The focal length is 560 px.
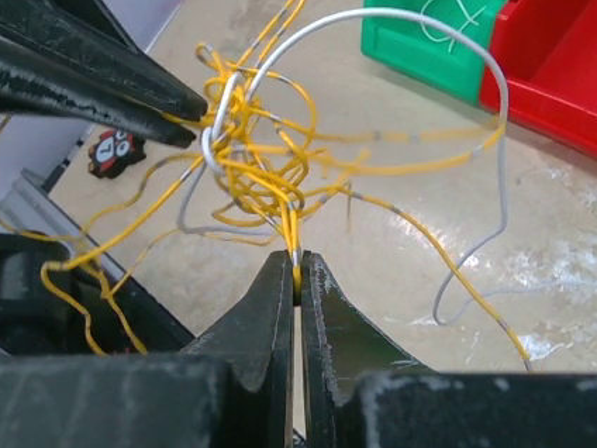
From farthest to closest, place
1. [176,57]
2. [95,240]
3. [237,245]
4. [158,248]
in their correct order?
[176,57], [95,240], [158,248], [237,245]

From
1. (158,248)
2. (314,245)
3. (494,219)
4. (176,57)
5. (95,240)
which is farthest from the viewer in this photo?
(176,57)

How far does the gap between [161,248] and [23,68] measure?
1.427 ft

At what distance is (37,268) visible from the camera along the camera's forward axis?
418mm

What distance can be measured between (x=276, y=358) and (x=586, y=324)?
0.320 metres

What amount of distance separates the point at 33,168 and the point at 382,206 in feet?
1.602

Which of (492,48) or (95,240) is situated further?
(95,240)

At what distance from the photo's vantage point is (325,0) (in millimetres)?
555

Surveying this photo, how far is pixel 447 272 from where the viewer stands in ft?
1.296

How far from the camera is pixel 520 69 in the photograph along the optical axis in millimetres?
392

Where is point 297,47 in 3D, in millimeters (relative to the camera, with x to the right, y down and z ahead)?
(-1, -178, 551)

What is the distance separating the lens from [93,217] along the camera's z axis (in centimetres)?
60.6

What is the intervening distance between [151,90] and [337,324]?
0.232 ft

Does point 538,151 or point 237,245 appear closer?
point 538,151

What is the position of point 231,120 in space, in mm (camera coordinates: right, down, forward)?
(-18, -27, 145)

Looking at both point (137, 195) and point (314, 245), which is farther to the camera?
point (137, 195)

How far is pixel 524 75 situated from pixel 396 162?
0.116m

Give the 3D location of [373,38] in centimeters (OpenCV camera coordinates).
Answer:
(6.2, -15.4, 45.2)

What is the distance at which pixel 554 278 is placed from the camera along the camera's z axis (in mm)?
359

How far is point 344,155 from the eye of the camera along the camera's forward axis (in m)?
0.474

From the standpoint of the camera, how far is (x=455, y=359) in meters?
0.371

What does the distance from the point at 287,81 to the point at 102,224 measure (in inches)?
10.05

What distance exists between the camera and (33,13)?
0.114 meters
